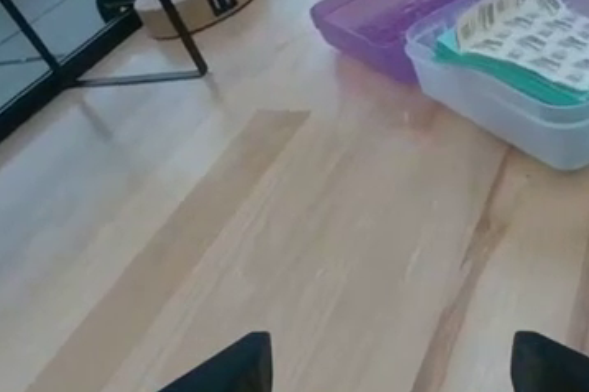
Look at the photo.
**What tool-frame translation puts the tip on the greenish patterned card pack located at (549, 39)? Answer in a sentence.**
I can touch the greenish patterned card pack located at (549, 39) with my fingertips by moving 0.087 m right, 0.071 m up and 0.181 m forward.

